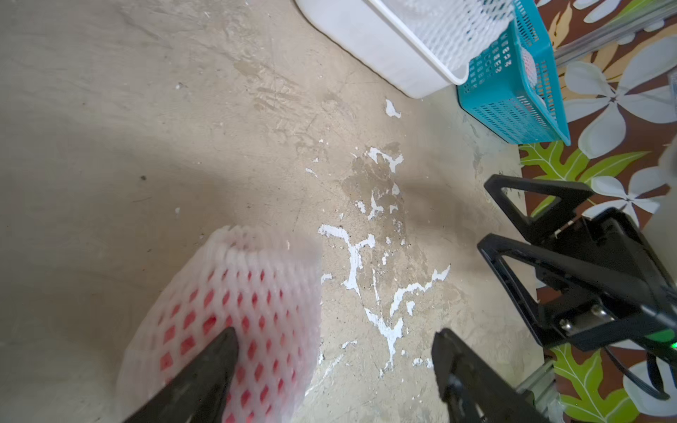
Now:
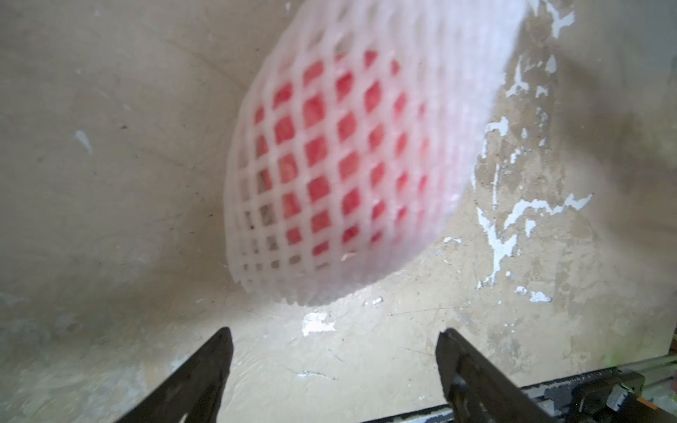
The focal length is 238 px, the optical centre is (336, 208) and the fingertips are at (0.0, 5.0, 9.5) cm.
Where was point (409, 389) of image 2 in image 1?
out of view
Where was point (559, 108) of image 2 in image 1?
[409, 215]
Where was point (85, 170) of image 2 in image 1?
out of view
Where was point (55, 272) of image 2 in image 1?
out of view
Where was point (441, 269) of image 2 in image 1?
[345, 373]
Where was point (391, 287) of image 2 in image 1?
[301, 411]
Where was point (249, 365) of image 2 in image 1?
out of view
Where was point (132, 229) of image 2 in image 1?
out of view
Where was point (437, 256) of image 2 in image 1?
[339, 363]
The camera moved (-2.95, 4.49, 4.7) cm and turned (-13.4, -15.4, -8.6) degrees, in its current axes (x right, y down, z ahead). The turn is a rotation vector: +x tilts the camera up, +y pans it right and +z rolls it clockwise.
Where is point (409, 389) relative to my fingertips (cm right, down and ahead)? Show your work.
Match in image 1: out of view, so can't triangulate
Depth ≈ 18.1 cm
Right of the camera ≈ 5.5 cm
Down from the camera ≈ 12.9 cm
From the fingertips = (right, down, depth) - fingertips = (5.5, 12.9, 18.1) - (0.0, 5.0, 9.5) = (5.5, 7.9, 8.6) cm
If I closed now, would that point be between the fingertips? no
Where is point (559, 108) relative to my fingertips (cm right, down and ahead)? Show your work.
Match in image 1: (409, 215)
Lens distortion: small
With the camera's turn undone = (409, 215) rotated by (13.4, 15.4, 8.6) degrees = (492, 174)
Shift in x = 492 - 559 = -67 px
Pixels from centre = 492 - 336 = 156 px
Depth = (focal length × move right - pixels from centre × move ahead) / shift = (238 × (-2.95) - 156 × 4.7) / (-67) = (-702.1 - 733.2) / (-67) = -1435.3 / (-67) = 21.4 cm
Right of the camera ≈ 20.1 cm
Down from the camera ≈ -8.5 cm
From the fingertips = (right, down, depth) - fingertips = (20.1, -8.5, 21.4) - (0.0, 5.0, 9.5) = (20.1, -13.5, 11.9) cm
If I closed now, would that point be between the fingertips? no
